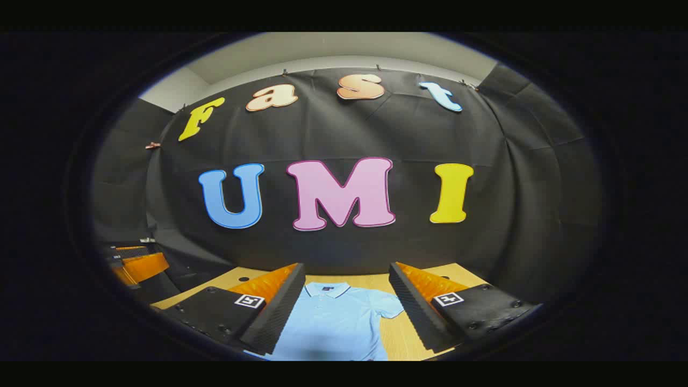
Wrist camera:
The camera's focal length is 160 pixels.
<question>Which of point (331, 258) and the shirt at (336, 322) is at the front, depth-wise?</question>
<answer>Of point (331, 258) and the shirt at (336, 322), the one in front from the camera's view is the shirt at (336, 322).</answer>
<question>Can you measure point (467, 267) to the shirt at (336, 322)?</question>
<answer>Taking depth into account, point (467, 267) and the shirt at (336, 322) are 760 mm apart.</answer>
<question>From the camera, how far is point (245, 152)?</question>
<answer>The depth of point (245, 152) is 513 mm.</answer>
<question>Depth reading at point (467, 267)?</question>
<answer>The distance from the camera to point (467, 267) is 626 mm.</answer>
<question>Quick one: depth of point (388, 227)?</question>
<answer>Measured from the camera, point (388, 227) is 584 mm away.</answer>
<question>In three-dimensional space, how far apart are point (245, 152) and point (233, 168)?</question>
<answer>The distance of point (245, 152) from point (233, 168) is about 93 mm.</answer>
